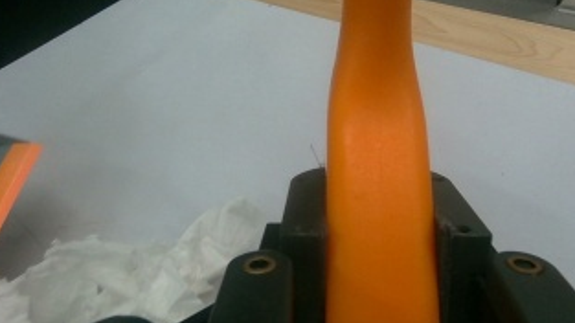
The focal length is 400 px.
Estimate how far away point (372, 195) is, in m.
0.085
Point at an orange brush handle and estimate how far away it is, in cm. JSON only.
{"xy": [383, 279], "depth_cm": 7.8}
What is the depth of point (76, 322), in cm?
18.7
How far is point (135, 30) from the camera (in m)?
0.421
